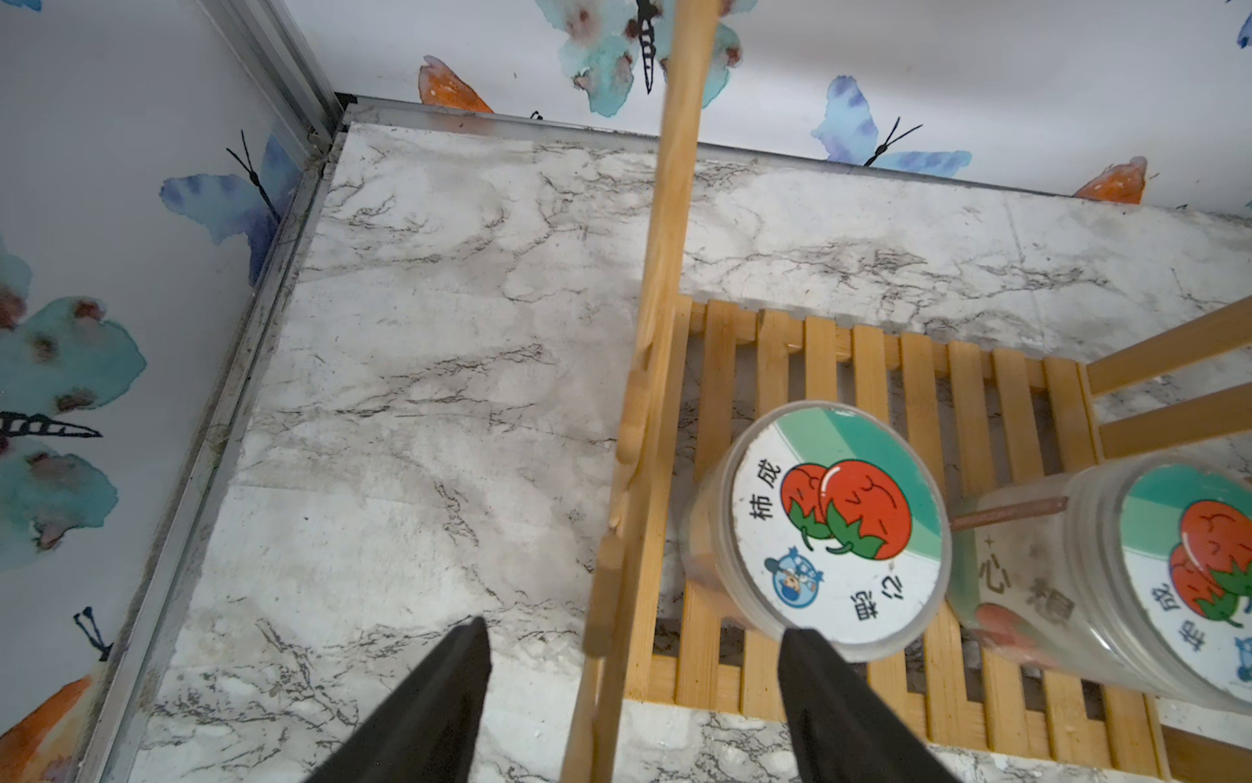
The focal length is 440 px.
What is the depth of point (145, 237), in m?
0.262
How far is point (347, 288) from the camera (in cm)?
28.5
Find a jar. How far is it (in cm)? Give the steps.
Pixel: (815, 542)
Edge pixels: (776, 638), (878, 421)
Size in pixels = √((878 - 776)² + (638 - 421)²) = 240 px
Physical size ≈ 8.1 cm
Depth = focal length · physical size / size in pixels = 440 · 8.1 / 240 = 14.8 cm
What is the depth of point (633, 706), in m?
0.224
